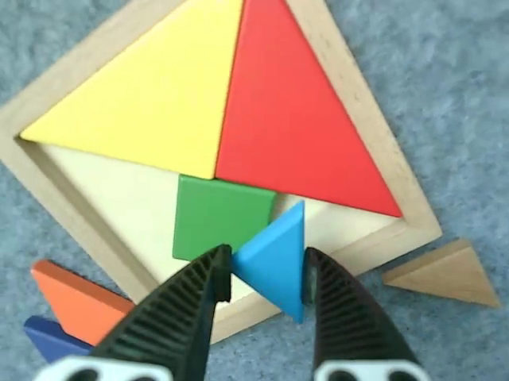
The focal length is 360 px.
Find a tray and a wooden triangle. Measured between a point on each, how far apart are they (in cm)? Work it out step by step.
Tray: pixel (390, 159), depth ≈ 11.9 cm
Wooden triangle: pixel (445, 274), depth ≈ 13.5 cm
Difference across the image ≈ 5.0 cm
Depth difference = 13.5 − 11.9 = 1.6 cm
Straight-line distance = √(difference across the image² + depth difference²) = √(5.0² + 1.6²) = 5.2 cm
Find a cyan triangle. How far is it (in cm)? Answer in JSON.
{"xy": [274, 266], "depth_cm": 11.6}
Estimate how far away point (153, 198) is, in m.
0.137
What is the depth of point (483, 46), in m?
0.112
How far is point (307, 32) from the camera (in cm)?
10.6
